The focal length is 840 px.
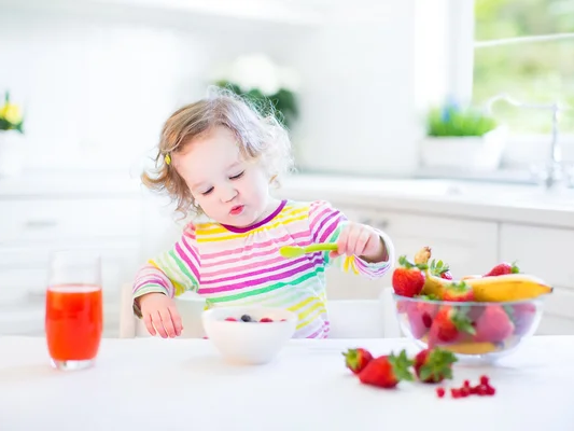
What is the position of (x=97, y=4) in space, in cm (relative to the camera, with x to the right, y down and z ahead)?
(-69, -77, 304)

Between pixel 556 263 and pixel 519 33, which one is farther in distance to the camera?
pixel 519 33

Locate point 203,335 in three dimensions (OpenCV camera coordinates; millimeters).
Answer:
(-142, 204, 1419)

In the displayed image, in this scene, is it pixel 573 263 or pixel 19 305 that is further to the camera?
pixel 19 305

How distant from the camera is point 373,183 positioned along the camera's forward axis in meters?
2.78

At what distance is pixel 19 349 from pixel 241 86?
2378mm

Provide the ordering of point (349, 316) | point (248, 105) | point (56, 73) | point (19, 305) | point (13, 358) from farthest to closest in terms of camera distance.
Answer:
point (56, 73) → point (19, 305) → point (248, 105) → point (349, 316) → point (13, 358)

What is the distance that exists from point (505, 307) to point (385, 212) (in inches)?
59.7

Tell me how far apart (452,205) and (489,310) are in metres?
1.31

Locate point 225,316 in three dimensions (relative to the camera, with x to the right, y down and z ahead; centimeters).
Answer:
(-8, 13, 105)

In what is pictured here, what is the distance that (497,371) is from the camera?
0.96 metres

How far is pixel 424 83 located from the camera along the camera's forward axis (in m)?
3.04

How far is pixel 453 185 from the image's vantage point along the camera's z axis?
2.66 meters

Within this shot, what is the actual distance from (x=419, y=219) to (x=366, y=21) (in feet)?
3.78

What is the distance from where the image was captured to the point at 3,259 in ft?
8.69

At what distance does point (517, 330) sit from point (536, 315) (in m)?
0.03

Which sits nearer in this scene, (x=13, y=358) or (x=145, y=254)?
(x=13, y=358)

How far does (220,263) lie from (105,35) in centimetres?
209

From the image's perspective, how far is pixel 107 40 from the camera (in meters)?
3.31

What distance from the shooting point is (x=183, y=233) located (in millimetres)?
1526

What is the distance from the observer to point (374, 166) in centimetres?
320

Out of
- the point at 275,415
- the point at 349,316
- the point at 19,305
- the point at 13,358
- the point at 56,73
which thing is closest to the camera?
the point at 275,415

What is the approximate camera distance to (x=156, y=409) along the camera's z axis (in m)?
0.82
